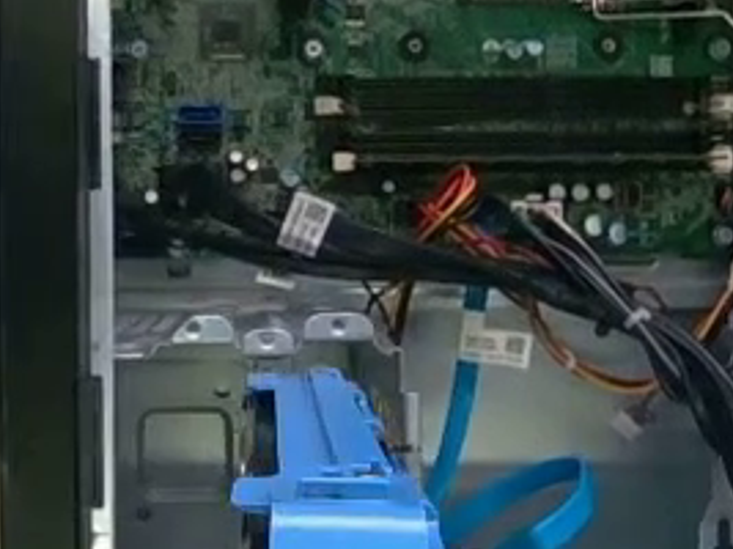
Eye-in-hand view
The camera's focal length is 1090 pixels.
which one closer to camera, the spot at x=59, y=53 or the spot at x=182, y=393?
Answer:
spot at x=59, y=53
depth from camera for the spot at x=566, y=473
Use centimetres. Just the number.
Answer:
31.5
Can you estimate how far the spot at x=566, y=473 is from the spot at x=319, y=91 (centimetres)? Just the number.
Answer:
16.6
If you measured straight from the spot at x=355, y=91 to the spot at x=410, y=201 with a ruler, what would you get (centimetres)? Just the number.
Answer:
4.6
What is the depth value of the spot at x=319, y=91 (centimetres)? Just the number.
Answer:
40.0
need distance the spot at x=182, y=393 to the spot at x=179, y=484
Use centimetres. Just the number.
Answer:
3.5
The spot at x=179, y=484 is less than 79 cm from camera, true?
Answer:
Yes.
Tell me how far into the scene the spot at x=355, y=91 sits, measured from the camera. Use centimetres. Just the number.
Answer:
40.6
